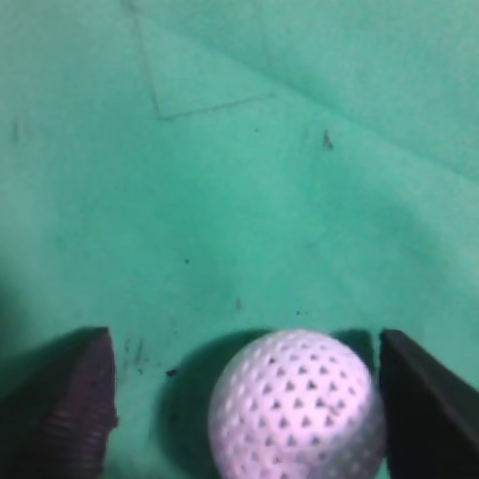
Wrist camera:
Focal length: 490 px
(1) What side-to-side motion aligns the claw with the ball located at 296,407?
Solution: 0.011 metres to the right
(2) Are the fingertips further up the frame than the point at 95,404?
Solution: yes
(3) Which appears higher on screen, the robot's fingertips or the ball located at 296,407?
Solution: the robot's fingertips
